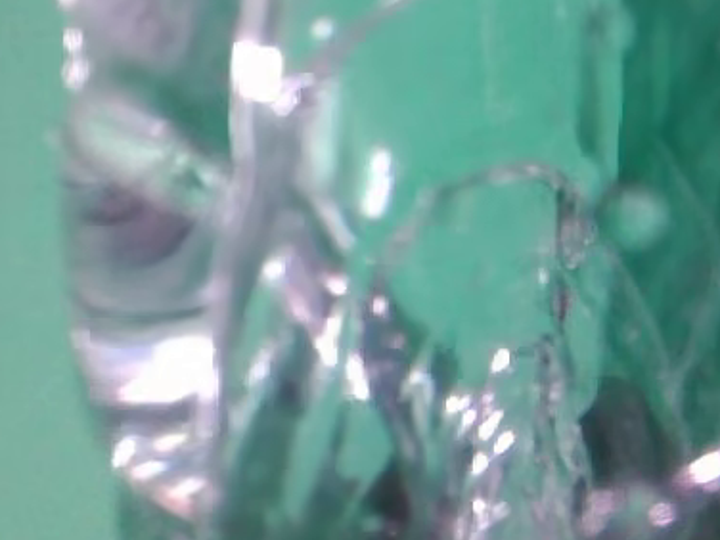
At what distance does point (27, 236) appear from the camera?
0.779 feet

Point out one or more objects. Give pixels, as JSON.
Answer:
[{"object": "bottle", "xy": [458, 217]}]

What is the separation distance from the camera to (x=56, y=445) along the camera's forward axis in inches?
10.51

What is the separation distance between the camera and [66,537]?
0.281 meters

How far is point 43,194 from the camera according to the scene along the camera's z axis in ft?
0.781

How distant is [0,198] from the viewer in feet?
0.746

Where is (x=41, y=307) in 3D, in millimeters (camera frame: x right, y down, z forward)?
(-79, 8, 248)

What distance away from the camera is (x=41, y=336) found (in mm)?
251

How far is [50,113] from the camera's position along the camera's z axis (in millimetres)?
232

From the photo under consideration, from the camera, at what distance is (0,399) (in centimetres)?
24.5
